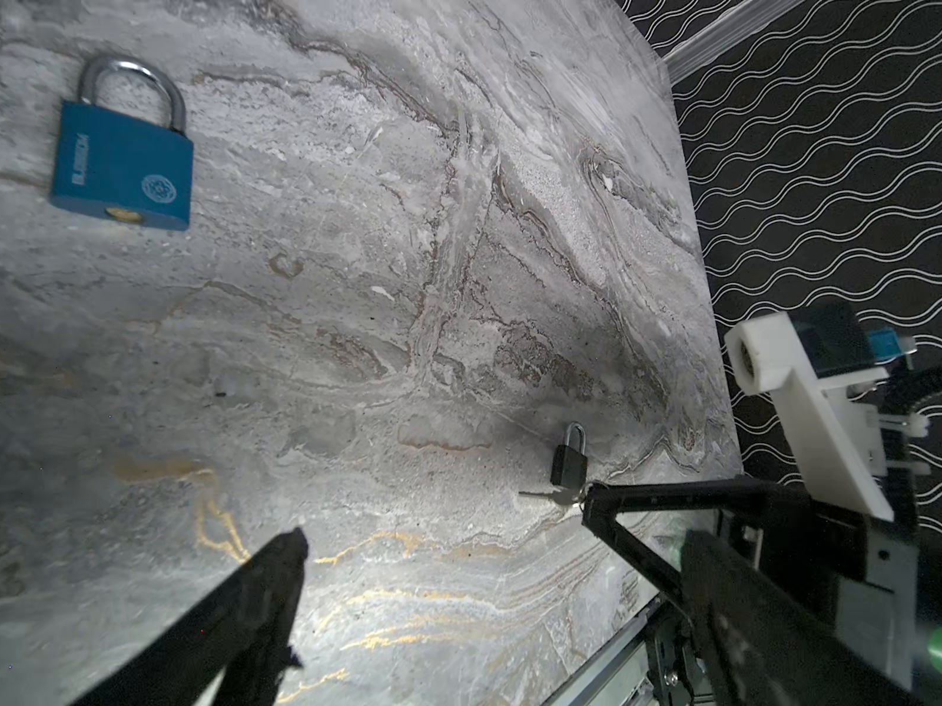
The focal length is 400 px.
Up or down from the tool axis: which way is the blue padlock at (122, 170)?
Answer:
Shift up.
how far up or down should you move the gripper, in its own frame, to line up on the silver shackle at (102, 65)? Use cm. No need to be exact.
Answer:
You'd move 11 centimeters up.
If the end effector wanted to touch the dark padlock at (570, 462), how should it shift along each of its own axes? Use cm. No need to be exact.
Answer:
It's 6 centimeters to the right, 13 centimeters down and 16 centimeters forward.
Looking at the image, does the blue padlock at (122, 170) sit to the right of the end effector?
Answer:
no
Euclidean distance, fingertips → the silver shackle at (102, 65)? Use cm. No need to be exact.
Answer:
Distance is 22 centimeters.
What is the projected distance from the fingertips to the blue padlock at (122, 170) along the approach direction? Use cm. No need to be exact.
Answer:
Approximately 9 centimeters.
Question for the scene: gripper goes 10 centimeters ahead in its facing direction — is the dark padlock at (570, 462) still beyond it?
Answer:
yes
